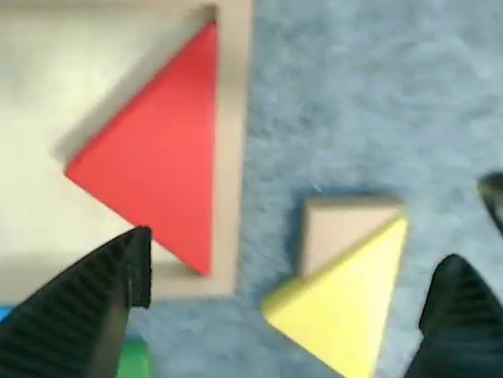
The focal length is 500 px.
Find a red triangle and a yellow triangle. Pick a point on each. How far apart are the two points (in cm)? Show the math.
Red triangle: pixel (147, 165), depth ≈ 16.2 cm
Yellow triangle: pixel (331, 313), depth ≈ 19.4 cm
Difference across the image ≈ 9.1 cm
Depth difference = 19.4 − 16.2 = 3.2 cm
Distance = √(difference across the image² + depth difference²) = √(9.1² + 3.2²) = 9.6 cm
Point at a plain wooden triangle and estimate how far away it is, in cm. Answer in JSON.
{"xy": [336, 224], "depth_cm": 17.6}
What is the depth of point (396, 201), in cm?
17.6
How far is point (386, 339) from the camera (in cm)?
21.9
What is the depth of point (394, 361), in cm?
22.6
